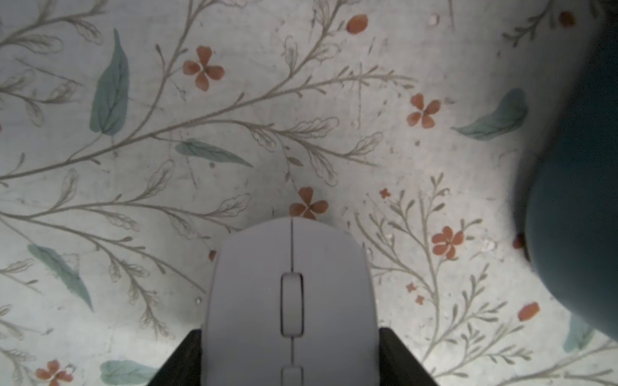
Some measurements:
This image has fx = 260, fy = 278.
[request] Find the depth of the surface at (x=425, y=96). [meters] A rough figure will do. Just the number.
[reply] 0.10
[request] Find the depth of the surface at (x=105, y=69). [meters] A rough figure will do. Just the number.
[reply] 0.09
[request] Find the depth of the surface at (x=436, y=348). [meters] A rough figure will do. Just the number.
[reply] 0.12
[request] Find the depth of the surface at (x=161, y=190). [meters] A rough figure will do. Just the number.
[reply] 0.10
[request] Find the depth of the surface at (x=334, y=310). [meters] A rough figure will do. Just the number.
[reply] 0.08
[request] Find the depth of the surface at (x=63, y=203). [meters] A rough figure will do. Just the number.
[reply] 0.09
